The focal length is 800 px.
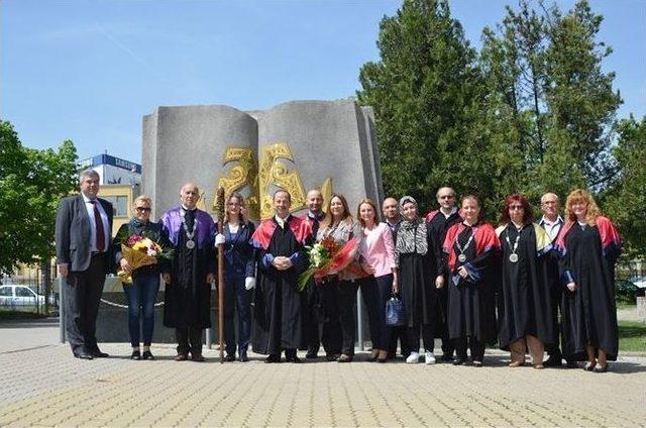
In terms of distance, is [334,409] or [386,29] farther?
[386,29]

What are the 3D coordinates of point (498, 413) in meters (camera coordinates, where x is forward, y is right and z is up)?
(5.51, 1.21, -1.38)

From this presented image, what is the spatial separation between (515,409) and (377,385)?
1619 mm

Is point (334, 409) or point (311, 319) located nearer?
point (334, 409)

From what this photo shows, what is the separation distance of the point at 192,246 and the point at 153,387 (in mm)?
2656

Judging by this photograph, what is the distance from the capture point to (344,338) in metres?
9.22

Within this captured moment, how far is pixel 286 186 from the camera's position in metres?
11.7

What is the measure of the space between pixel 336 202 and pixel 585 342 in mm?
3130

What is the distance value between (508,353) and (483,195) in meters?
16.7

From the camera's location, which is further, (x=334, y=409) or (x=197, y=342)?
(x=197, y=342)

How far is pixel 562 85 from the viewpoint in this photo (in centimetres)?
2162

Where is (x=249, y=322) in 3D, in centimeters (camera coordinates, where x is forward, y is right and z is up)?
(940, -86, -128)

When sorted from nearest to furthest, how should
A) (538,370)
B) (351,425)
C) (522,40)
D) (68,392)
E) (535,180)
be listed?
(351,425) < (68,392) < (538,370) < (535,180) < (522,40)

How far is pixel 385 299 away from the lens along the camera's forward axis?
9281 mm

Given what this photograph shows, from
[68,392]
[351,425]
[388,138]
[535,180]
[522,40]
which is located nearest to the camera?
[351,425]

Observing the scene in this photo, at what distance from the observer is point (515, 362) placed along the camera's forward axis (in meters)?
8.76

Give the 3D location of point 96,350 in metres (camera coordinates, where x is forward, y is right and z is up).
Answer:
(9.28, -2.64, -1.59)

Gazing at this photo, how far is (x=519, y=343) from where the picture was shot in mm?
8734

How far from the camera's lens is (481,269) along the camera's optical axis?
8.83m

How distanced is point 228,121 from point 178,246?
3.32 metres

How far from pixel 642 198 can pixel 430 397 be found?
18.4 metres

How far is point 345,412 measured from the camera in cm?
550

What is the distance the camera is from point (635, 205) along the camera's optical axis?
73.3ft
